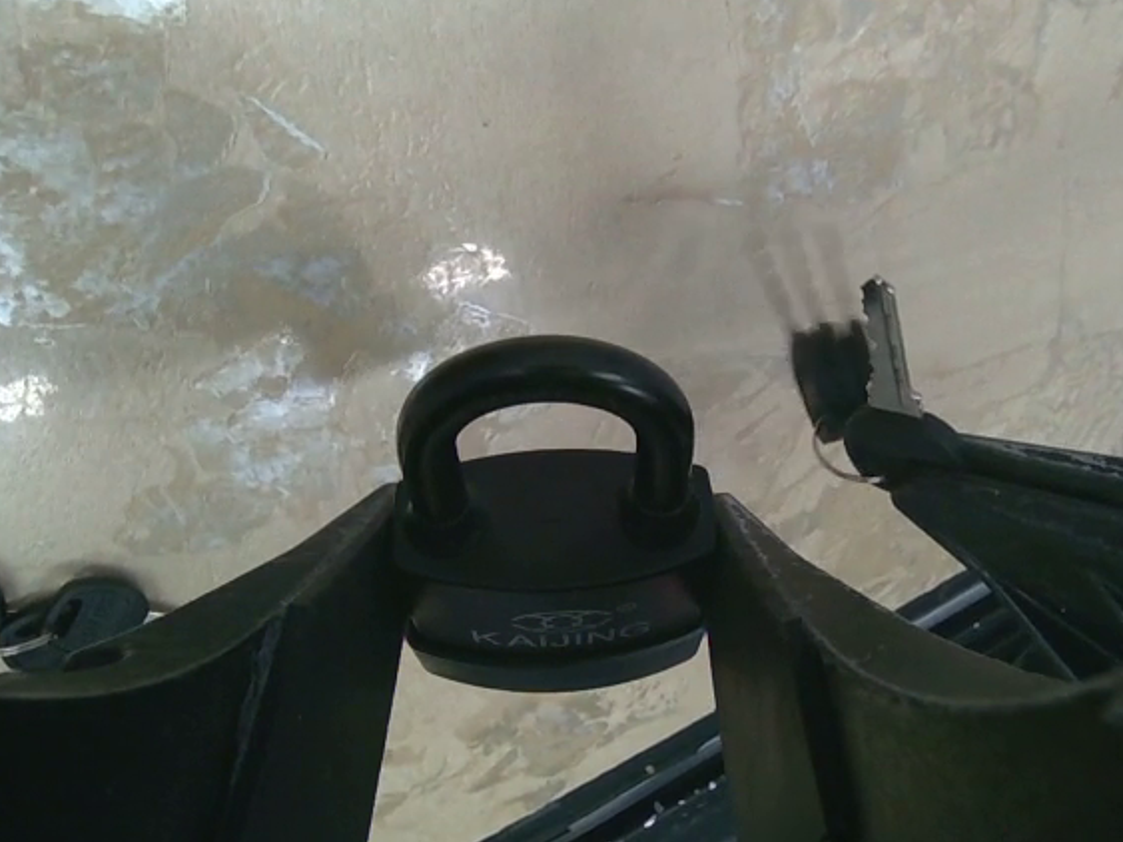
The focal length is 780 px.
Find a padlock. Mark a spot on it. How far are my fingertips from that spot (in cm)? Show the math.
Where the fingertips would meet: pixel (558, 504), depth ≈ 14.8 cm
Padlock: pixel (551, 563), depth ≈ 11.6 cm
Ahead = object depth − fingertip depth = 11.6 − 14.8 = -3.2 cm
Right of the fingertips ≈ 0.1 cm
Down from the fingertips ≈ 0.4 cm
Total distance = √(ahead² + right² + down²) = √((-3.2)² + 0.1² + 0.4²) = 3.2 cm
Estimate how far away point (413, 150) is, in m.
0.206
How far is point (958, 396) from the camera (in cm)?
34.6
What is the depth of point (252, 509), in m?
0.220
